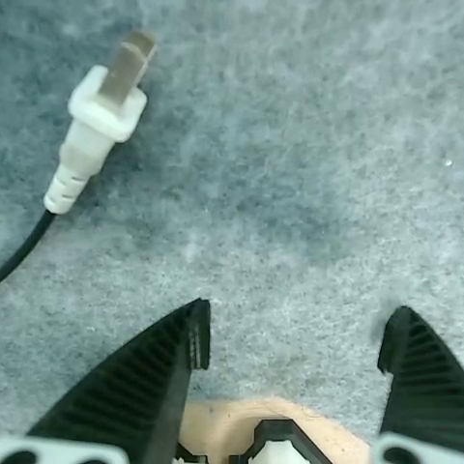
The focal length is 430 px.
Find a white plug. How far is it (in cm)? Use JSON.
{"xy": [107, 103], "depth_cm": 9.5}
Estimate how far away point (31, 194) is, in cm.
12.8
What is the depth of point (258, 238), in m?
0.13
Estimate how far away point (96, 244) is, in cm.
13.5
